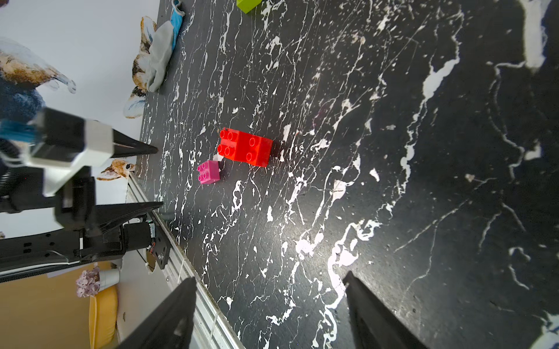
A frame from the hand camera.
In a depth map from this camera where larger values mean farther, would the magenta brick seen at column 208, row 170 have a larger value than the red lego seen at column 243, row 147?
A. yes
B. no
A. yes
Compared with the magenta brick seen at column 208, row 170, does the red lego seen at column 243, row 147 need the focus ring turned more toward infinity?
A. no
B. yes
A. no
